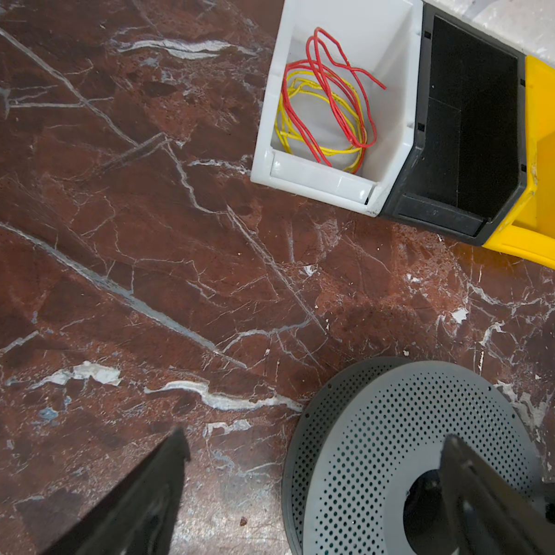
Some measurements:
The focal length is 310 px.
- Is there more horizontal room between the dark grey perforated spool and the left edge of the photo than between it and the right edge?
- yes
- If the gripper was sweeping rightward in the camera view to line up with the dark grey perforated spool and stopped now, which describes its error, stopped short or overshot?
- stopped short
